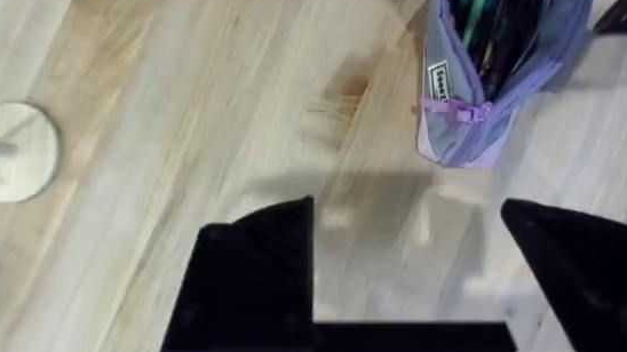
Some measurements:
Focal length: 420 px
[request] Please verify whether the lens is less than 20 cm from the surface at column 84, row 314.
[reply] no
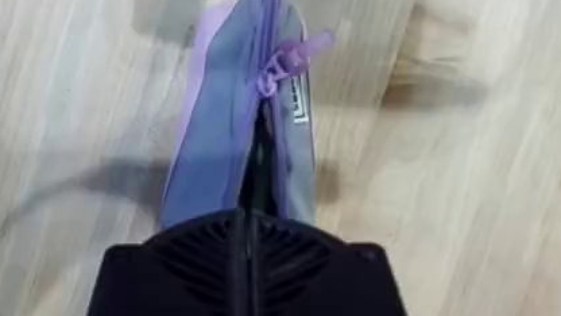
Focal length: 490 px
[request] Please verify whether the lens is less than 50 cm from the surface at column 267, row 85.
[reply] yes
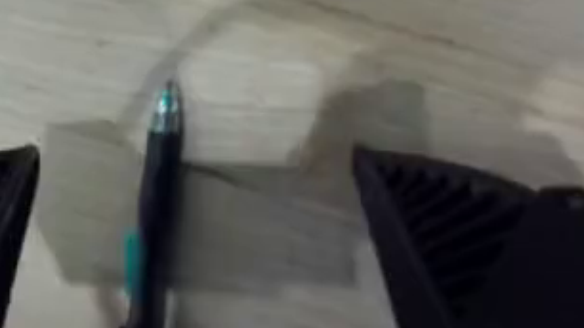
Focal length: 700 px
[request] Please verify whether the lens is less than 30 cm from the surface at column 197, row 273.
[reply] yes
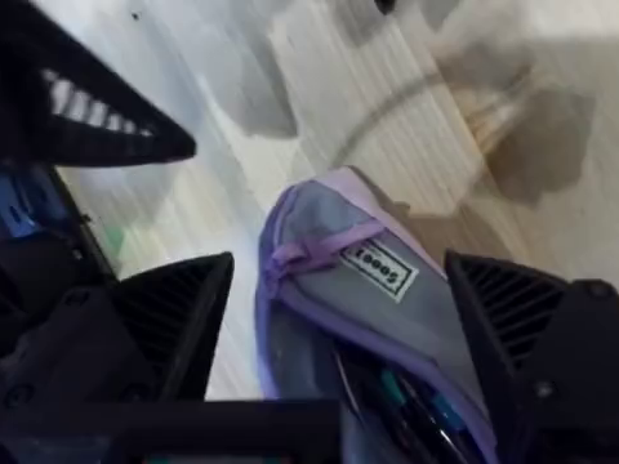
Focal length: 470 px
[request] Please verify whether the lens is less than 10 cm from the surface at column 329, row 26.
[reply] no
